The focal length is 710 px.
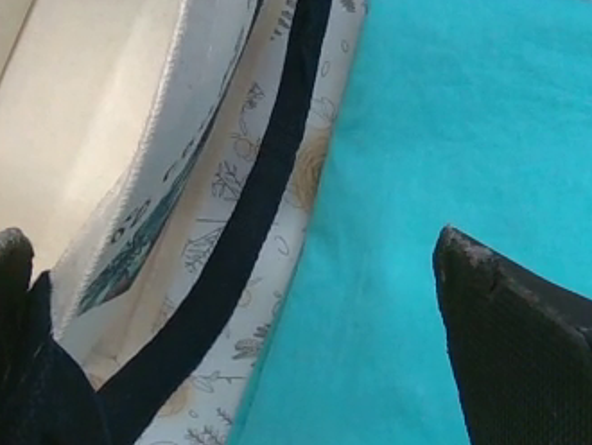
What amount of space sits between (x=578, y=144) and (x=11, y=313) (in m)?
0.258

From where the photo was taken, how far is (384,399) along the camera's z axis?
328 millimetres

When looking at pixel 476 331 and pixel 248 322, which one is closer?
pixel 476 331

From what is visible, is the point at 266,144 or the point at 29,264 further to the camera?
the point at 266,144

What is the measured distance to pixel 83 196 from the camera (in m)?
0.375

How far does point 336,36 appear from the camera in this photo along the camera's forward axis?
14.10 inches

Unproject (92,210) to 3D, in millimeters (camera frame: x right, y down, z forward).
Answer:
(-110, -6, 373)

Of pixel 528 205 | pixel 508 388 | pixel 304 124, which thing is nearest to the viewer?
pixel 508 388

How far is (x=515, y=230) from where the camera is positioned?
320mm

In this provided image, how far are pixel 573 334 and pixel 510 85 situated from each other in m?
0.242

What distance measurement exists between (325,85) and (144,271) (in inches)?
5.30

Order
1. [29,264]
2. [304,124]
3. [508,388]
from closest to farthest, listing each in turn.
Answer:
[508,388] → [29,264] → [304,124]

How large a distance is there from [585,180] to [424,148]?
69 mm

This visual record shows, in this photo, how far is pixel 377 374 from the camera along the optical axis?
32.9cm

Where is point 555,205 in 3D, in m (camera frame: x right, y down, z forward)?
(0.112, -0.008, 0.317)

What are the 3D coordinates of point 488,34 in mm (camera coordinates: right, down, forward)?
(85, -83, 314)

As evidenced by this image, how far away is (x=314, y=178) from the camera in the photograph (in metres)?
0.357

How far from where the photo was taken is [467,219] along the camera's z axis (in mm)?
323

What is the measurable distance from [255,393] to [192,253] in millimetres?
78

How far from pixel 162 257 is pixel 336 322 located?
9.9 centimetres

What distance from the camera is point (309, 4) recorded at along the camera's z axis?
1.164ft

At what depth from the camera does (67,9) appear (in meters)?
0.376

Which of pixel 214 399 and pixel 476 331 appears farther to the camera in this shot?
pixel 214 399
